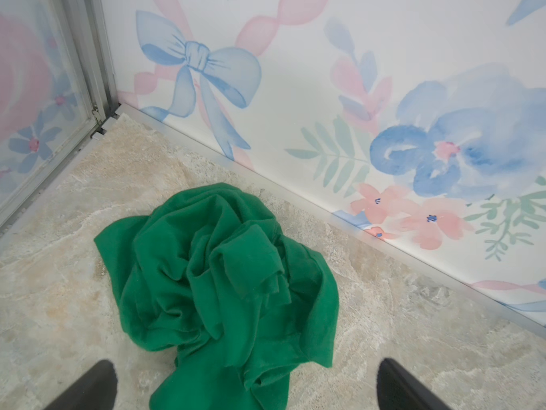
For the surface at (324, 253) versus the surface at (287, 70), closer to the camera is the surface at (287, 70).
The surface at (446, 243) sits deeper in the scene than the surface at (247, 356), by 7 inches.
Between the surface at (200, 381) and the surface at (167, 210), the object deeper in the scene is the surface at (167, 210).
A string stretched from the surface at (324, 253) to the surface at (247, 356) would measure 7 inches.
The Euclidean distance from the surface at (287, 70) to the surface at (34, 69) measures 10 inches.
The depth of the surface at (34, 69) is 10 inches.
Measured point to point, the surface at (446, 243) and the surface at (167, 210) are 14 inches apart.
